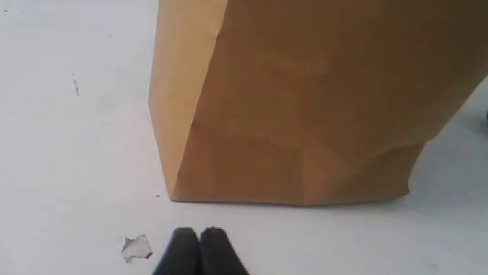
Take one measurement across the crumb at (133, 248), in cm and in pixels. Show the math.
Real span ≈ 1.9 cm
Edges: (121, 251), (149, 245)
Span in pixels = √((149 - 121)² + (251 - 245)²) = 29 px
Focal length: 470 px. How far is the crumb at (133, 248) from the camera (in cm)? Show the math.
Distance = focal length · real span / span in pixels = 470 · 1.9 / 29 = 30.8 cm
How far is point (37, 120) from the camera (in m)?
0.41
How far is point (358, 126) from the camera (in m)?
0.32
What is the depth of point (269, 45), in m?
0.26
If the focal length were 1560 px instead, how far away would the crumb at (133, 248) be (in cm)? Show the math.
Distance = focal length · real span / span in pixels = 1560 · 1.9 / 29 = 102.2 cm
